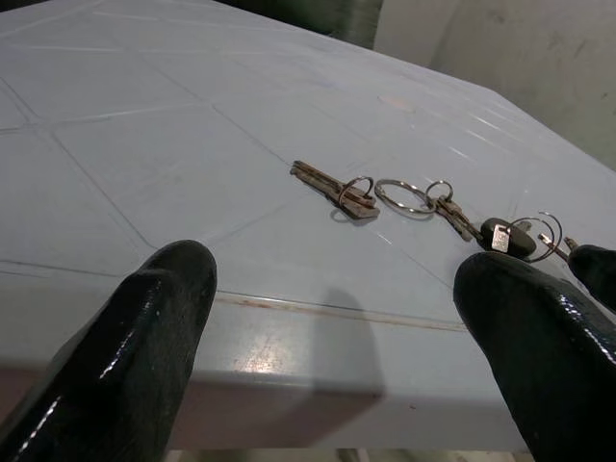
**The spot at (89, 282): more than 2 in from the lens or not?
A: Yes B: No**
A

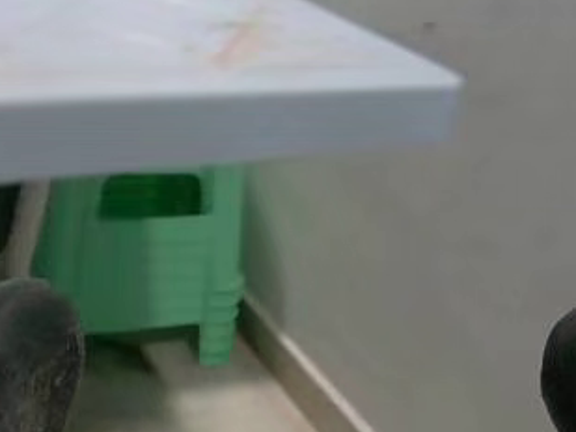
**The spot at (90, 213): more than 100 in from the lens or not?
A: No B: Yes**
A

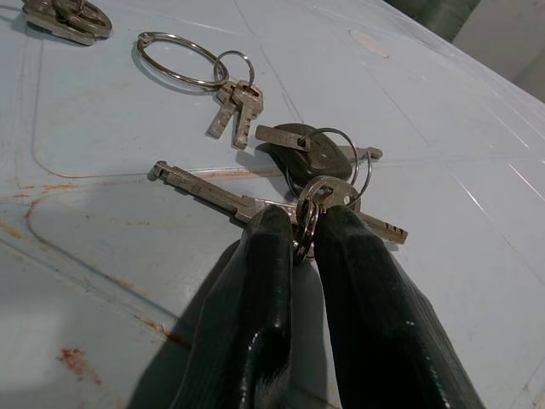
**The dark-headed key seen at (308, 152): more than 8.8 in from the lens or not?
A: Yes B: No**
B

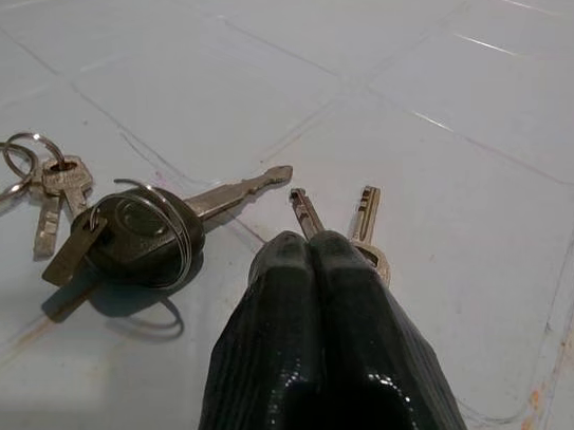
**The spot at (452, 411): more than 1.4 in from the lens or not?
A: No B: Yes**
B

